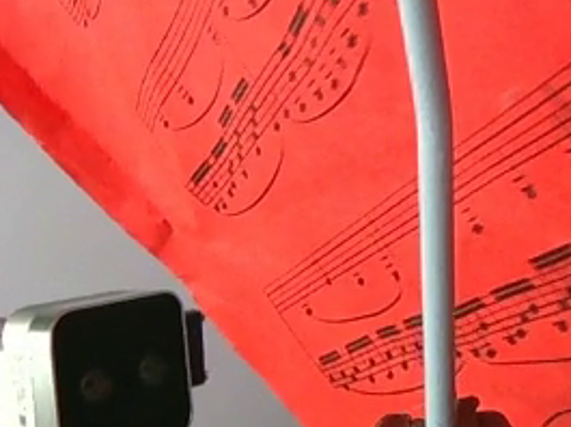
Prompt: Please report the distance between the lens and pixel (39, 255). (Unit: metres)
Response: 0.66 m

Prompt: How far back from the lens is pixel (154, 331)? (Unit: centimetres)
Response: 24 cm

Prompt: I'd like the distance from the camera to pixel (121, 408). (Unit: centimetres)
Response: 23 cm

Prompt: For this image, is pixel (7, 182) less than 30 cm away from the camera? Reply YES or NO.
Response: NO

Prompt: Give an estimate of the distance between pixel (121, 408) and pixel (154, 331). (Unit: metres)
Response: 0.02 m

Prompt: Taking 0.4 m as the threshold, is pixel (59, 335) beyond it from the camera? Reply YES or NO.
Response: NO

